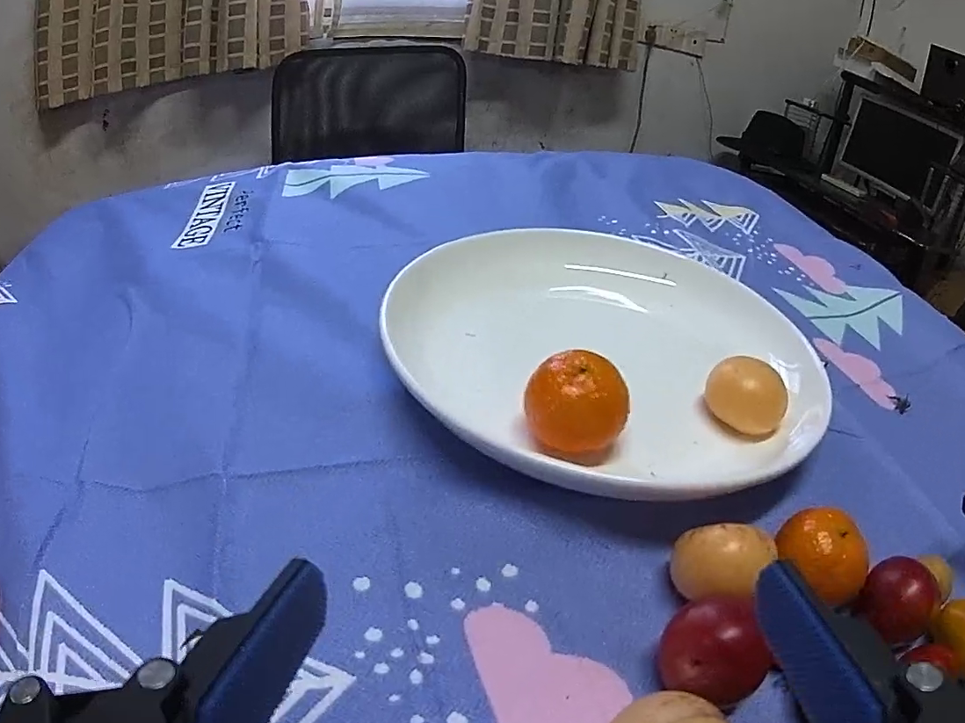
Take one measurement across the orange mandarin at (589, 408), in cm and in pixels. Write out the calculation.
Real span: about 4.6 cm
Endpoints: (525, 390), (627, 420)
Span in the image = sqrt((627 - 525)^2 + (420 - 390)^2) = 106 px
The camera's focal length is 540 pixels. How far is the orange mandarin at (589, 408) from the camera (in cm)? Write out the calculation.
Distance = focal length * real span / span in the image = 540 * 4.6 / 106 = 23.4 cm
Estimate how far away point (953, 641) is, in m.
0.164
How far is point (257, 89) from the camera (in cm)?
99.8
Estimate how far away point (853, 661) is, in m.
0.070
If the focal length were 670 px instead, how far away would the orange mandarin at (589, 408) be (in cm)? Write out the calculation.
Distance = focal length * real span / span in the image = 670 * 4.6 / 106 = 29.1 cm
